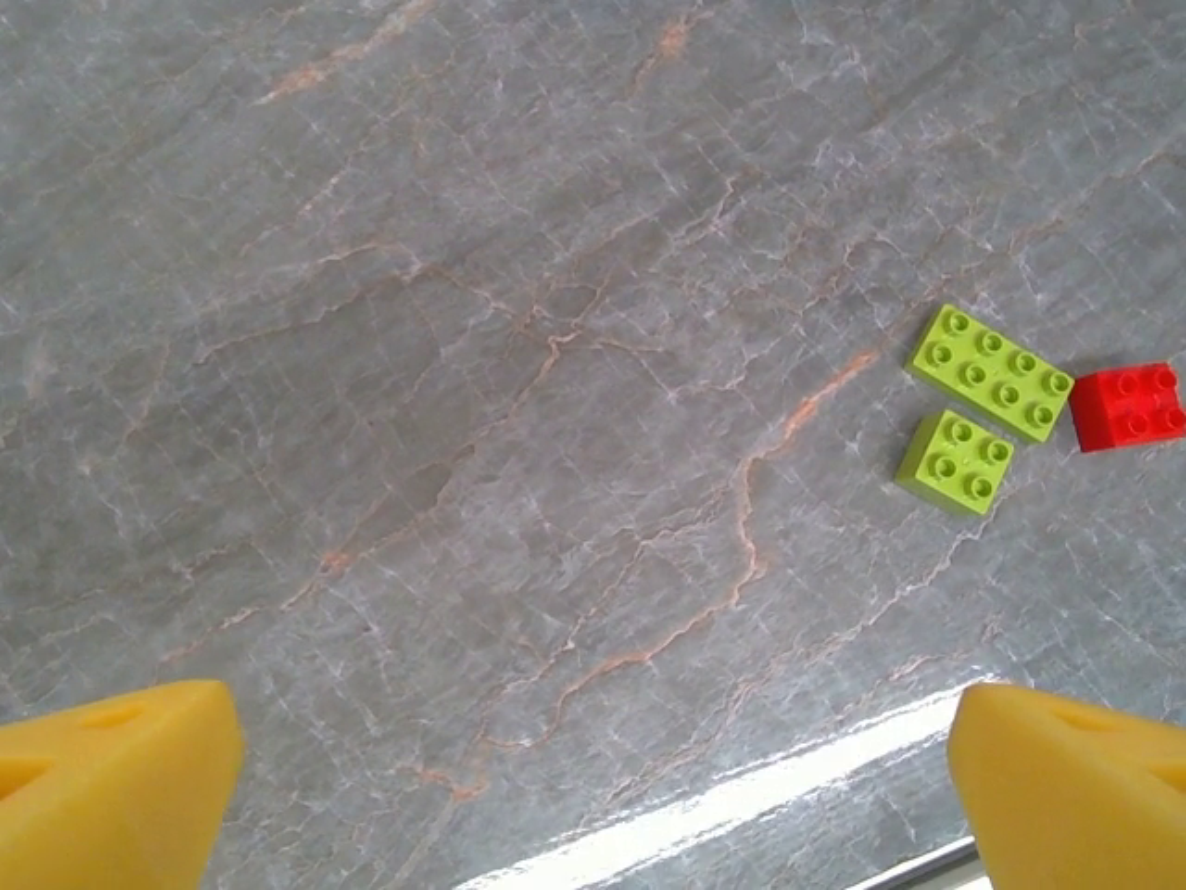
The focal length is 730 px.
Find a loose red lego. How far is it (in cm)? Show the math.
Position in the image: (1127, 405)
Edges: (1121, 367), (1133, 446)
Span in the image = √((1133 - 1121)² + (446 - 367)²) = 80 px
Real span ≈ 3.2 cm
Distance from the camera = focal length · real span / span in the image = 730 · 3.2 / 80 = 29.2 cm
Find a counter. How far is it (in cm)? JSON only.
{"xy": [464, 371], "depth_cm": 30.1}
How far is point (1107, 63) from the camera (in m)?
0.34
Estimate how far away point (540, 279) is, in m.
0.31
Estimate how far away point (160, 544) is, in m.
0.28
